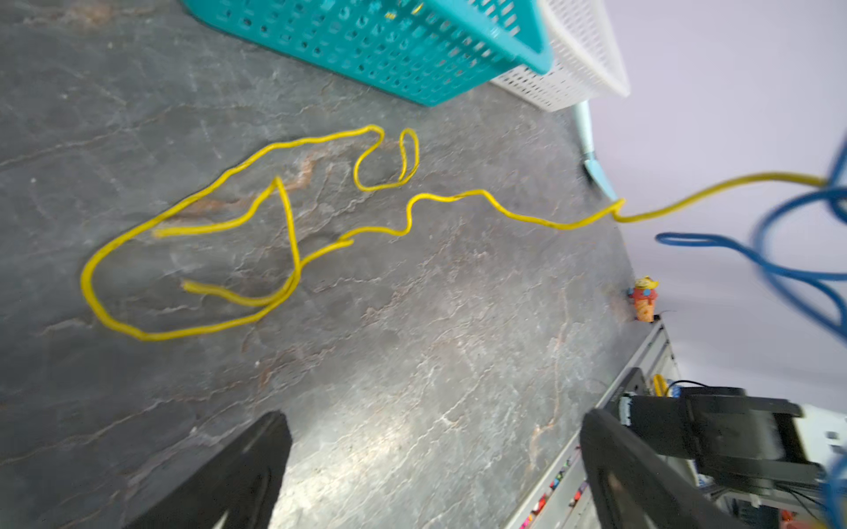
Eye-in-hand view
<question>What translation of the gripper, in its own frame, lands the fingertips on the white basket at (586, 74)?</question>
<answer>Right: 190 millimeters, up: 114 millimeters, forward: 339 millimeters</answer>
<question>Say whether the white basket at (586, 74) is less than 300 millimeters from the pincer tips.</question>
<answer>No</answer>
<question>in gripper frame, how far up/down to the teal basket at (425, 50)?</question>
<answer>Up: 116 millimeters</answer>
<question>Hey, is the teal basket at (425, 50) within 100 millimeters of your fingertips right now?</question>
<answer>No</answer>
